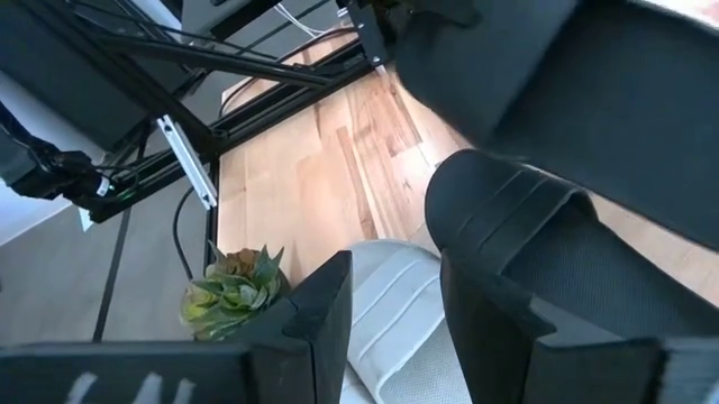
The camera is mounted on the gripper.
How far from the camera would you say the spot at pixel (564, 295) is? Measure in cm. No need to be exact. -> 25 centimeters
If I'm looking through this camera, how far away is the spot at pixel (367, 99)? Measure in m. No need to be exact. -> 0.53 meters
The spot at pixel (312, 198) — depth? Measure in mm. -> 476 millimeters
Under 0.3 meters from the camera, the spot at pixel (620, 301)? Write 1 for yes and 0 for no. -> 1
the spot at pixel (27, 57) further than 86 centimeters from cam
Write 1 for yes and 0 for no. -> 1
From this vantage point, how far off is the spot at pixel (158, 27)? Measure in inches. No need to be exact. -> 19 inches
